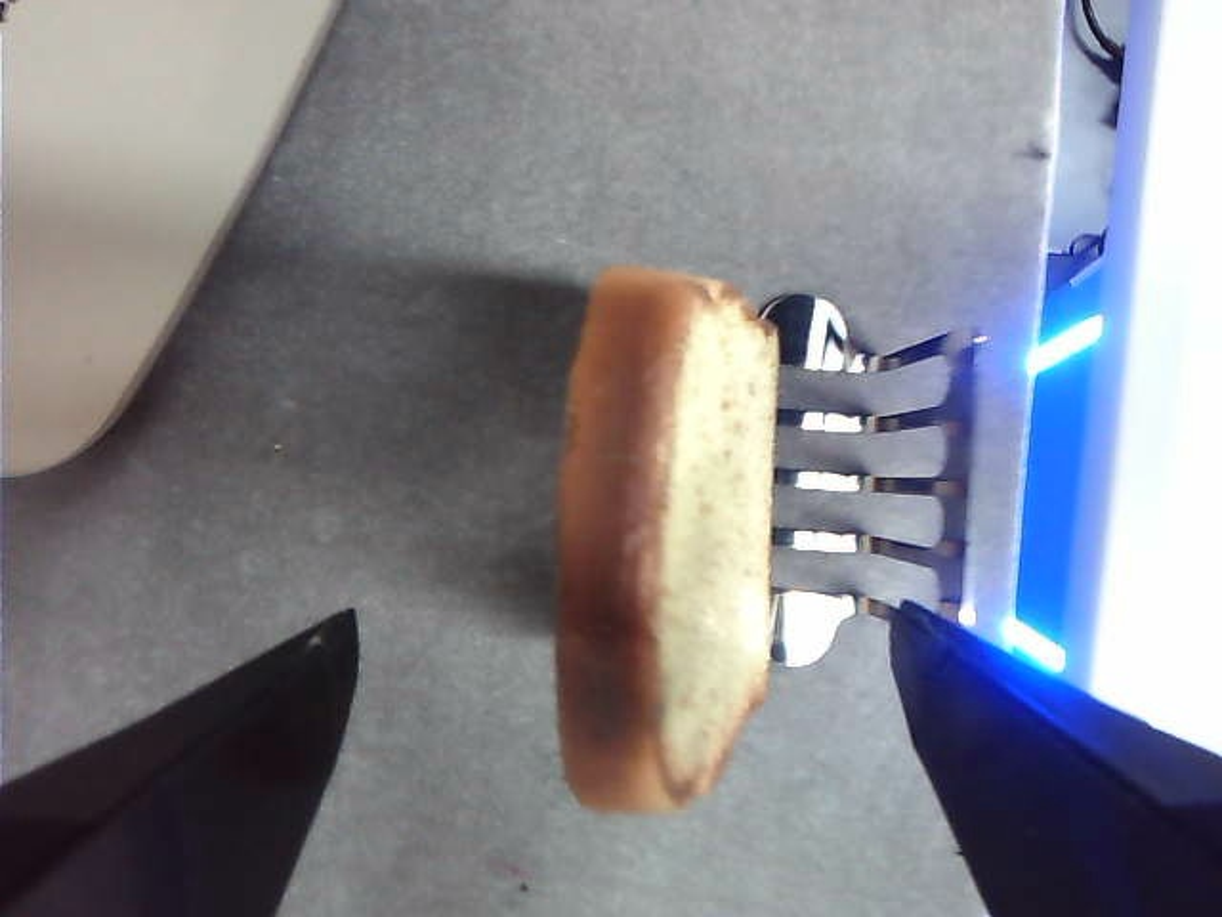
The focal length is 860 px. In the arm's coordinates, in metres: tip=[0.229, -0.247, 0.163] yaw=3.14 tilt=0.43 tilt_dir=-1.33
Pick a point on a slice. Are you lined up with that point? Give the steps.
Slice: pixel (659, 545)
Spot straight below the gripper: (683, 579)
Error right in the image ≈ 0.002 m
Error up in the image ≈ 0.016 m
Image right, in the arm's axes = (cos(yaw), sin(yaw)) = (cos(3.14), sin(3.14)) = (-1.000, 0.002)
Image up, in the arm's axes = (-sin(yaw), cos(yaw)) = (-0.002, -1.000)
Move = error right · image right + error up · image up = 0.002 · (-1.000, 0.002) + 0.016 · (-0.002, -1.000) = (-0.002, -0.016) m
Goal = tip + move = (0.229, -0.247) + (-0.002, -0.016) = (0.227, -0.263) m
Length of the move = √((-0.002)² + (-0.016)²) = 0.016 m
Lined up (within 0.02 m)? 0.016 < 0.02, so yes
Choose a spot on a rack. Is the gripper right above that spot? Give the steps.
Rack: pixel (879, 480)
Spot straight below the gripper: (683, 579)
Error right in the image ≈ 0.061 m
Error up in the image ≈ 0.031 m
Image right, in the arm's axes = (cos(yaw), sin(yaw)) = (cos(3.14), sin(3.14)) = (-1.000, 0.002)
Image up, in the arm's axes = (-sin(yaw), cos(yaw)) = (-0.002, -1.000)
Move = error right · image right + error up · image up = 0.061 · (-1.000, 0.002) + 0.031 · (-0.002, -1.000) = (-0.061, -0.031) m
Goal = tip + move = (0.229, -0.247) + (-0.061, -0.031) = (0.168, -0.278) m
Length of the move = √((-0.061)² + (-0.031)²) = 0.068 m
Lined up (within 0.02 m)? 0.068 ≥ 0.02, so no
